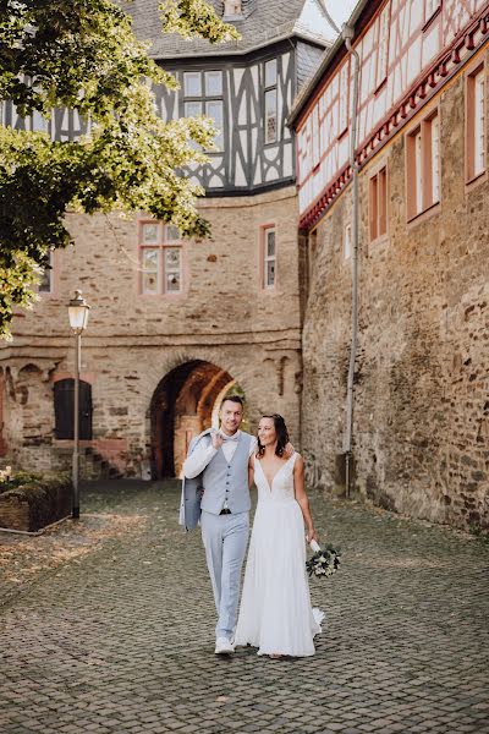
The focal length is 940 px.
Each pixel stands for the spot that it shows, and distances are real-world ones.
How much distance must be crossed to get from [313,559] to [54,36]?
745cm

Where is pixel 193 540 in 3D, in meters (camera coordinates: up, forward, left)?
(-2.15, 11.64, 0.63)

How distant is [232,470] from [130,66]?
7.18m

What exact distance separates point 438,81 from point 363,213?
171 inches

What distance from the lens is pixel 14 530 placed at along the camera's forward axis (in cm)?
1195

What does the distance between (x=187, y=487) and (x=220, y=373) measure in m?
19.5

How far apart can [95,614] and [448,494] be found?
5.91 meters

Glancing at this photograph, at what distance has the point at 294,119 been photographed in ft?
69.0

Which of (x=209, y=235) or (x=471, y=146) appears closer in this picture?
(x=471, y=146)

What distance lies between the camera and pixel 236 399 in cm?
604

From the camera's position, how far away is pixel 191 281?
22625 millimetres

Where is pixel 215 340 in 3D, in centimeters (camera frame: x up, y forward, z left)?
(62, 2230, 68)

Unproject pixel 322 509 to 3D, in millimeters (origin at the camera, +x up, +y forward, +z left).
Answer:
(-2321, 15289, -1265)

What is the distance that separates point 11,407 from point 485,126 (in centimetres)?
1534

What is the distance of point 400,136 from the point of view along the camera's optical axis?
14.2 m

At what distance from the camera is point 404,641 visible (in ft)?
20.0

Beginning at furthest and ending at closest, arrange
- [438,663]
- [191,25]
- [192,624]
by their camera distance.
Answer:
[191,25] > [192,624] > [438,663]

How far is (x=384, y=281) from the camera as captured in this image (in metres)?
15.0

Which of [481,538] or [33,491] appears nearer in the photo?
[481,538]

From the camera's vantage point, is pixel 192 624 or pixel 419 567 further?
pixel 419 567

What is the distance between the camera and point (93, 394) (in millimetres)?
22812

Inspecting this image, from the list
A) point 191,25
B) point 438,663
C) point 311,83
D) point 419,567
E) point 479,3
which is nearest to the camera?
point 438,663

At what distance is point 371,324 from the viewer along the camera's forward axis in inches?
621
